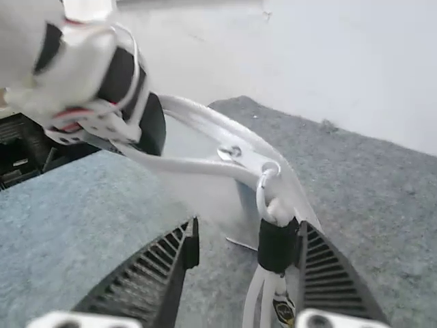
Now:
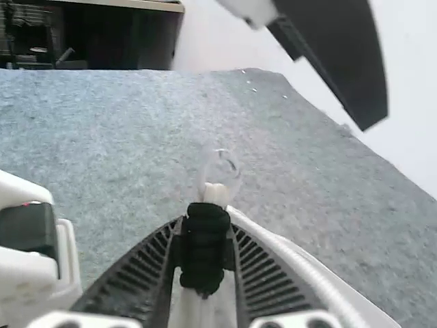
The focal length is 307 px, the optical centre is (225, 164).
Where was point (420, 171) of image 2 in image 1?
[423, 137]
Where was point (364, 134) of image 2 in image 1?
[347, 121]
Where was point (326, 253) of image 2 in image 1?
hidden
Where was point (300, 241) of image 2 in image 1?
hidden
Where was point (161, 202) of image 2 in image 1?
hidden
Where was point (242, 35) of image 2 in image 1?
[197, 74]
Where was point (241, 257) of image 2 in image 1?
on the gripper
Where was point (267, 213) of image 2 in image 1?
hidden
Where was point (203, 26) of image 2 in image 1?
[160, 80]
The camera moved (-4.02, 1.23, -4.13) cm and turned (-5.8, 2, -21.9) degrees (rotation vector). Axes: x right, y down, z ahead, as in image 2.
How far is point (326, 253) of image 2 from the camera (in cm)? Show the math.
In image 1: hidden, so can't triangulate
Estimated depth ≈ 32.5 cm
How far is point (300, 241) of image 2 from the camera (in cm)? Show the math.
In image 1: hidden, so can't triangulate
Estimated depth ≈ 33.0 cm
